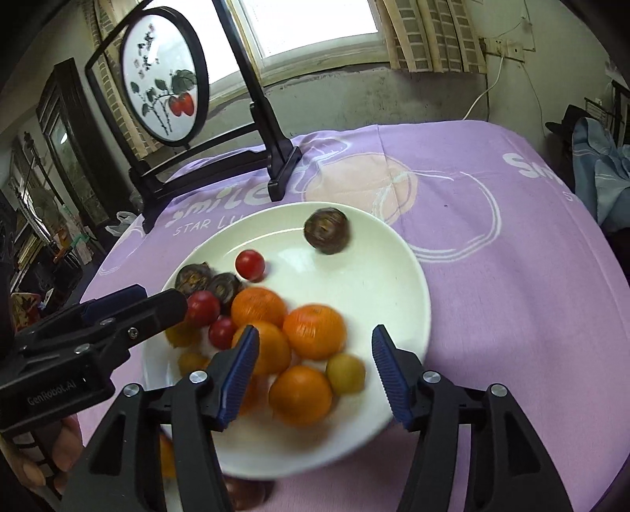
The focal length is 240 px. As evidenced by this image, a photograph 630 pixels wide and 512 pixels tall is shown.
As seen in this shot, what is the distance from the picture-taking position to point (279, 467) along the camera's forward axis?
10.2 centimetres

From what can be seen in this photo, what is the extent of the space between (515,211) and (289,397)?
277mm

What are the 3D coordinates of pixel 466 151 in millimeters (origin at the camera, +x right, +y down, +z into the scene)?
(222, -173, 278)

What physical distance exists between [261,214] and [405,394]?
0.24m

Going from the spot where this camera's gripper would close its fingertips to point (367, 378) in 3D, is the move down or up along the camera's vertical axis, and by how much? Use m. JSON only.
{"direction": "down", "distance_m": 0.037}

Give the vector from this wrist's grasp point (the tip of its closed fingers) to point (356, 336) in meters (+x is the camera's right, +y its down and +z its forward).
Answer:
(0.029, 0.014, 0.044)

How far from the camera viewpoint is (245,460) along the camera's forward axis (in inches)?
4.42

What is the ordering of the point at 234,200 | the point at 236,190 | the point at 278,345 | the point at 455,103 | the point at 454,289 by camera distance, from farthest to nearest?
the point at 455,103, the point at 236,190, the point at 234,200, the point at 454,289, the point at 278,345

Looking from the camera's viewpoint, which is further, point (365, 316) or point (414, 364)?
point (365, 316)

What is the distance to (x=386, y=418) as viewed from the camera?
0.11 meters

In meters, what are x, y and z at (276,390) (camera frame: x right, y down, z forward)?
(-0.024, 0.072, 0.129)

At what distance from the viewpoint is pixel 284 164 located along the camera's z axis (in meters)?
0.37

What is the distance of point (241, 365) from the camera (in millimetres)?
87

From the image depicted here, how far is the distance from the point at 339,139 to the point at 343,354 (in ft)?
1.30

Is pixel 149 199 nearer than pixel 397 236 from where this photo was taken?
No

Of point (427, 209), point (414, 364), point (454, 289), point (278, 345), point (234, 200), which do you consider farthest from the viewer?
point (234, 200)

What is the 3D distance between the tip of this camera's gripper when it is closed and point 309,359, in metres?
0.04

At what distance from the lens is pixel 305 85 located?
0.75m

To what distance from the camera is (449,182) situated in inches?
9.71

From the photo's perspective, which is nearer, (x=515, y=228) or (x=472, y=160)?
(x=515, y=228)

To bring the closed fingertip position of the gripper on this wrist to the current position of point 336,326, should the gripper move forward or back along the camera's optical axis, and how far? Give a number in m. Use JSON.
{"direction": "forward", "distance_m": 0.024}

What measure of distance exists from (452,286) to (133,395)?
0.686 feet

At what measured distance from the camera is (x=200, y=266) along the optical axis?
237 mm

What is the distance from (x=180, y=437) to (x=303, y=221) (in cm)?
23.1

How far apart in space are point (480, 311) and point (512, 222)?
117 millimetres

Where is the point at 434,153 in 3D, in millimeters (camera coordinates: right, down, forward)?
(172, -166, 293)

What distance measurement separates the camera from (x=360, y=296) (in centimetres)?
19.5
